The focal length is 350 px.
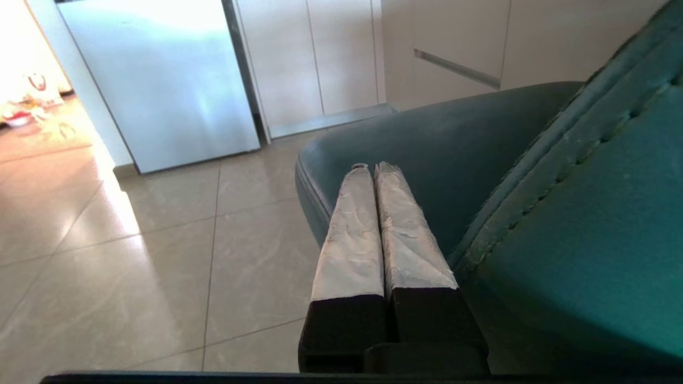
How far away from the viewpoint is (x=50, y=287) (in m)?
1.172

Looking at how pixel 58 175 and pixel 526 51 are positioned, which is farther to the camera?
pixel 58 175

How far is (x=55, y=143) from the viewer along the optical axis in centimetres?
237.3

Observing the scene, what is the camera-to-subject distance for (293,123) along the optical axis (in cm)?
201.1

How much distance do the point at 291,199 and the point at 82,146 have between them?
67.63 inches

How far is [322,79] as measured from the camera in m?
1.907

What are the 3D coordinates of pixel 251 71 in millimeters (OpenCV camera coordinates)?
(-458, -632, 1766)

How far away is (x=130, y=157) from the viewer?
1770mm

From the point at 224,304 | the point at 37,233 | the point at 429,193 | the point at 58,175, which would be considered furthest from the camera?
the point at 58,175

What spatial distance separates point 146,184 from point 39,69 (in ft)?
8.857

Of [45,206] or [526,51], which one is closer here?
[526,51]

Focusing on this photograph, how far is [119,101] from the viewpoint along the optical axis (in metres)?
1.603

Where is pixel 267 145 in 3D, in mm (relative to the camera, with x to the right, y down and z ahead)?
(-428, -294, 2025)

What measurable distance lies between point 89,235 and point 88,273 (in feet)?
0.882

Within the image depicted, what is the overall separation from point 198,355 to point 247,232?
523mm

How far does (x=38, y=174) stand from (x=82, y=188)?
0.453 metres

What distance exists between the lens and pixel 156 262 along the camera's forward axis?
1.241 meters

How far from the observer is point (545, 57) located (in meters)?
0.859

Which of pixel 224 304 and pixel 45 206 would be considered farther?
pixel 45 206

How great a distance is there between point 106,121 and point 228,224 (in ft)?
2.773

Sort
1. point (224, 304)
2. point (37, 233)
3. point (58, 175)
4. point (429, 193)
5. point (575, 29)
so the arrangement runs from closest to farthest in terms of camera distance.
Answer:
point (429, 193)
point (575, 29)
point (224, 304)
point (37, 233)
point (58, 175)

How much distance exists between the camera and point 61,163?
2094 mm

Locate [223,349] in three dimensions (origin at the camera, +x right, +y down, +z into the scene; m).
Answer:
(-0.313, 0.408, 0.920)
